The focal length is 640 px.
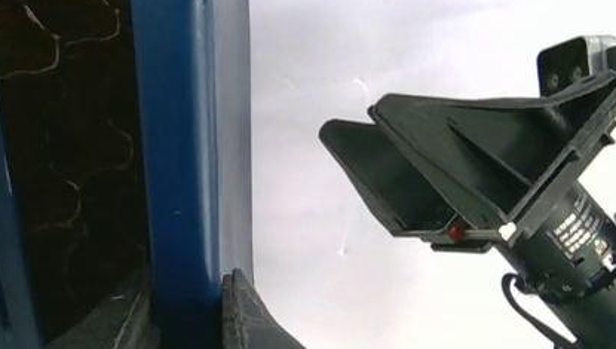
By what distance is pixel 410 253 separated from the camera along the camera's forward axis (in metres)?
0.650

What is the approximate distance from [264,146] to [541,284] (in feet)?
0.961

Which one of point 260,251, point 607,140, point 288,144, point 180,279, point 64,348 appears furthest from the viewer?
point 260,251

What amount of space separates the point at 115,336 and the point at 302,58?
47.4 centimetres

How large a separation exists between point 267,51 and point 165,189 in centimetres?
45.7

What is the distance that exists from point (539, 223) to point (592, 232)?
44 mm

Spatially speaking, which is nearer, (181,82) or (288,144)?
(181,82)

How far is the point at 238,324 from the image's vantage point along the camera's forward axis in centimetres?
10.1

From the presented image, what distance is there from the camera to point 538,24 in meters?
0.520

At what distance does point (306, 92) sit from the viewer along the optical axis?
22.29 inches

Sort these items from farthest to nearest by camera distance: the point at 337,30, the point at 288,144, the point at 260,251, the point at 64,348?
the point at 260,251 > the point at 288,144 > the point at 337,30 > the point at 64,348

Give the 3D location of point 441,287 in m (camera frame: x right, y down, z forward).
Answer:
(0.131, 0.113, 0.662)

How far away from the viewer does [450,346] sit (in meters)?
0.707

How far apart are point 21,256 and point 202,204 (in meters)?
0.047

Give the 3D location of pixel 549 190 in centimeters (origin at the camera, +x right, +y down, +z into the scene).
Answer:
(11.3, 0.8, 32.3)

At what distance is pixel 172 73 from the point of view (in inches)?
3.92

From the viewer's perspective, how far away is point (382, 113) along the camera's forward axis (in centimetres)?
31.1

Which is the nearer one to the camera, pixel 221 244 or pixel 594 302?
pixel 221 244

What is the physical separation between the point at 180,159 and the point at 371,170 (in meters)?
0.281

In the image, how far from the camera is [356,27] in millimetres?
534

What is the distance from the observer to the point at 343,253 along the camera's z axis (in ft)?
2.138

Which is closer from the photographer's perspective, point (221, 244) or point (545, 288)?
point (221, 244)

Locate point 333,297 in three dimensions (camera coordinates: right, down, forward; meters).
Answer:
(0.025, 0.129, 0.679)
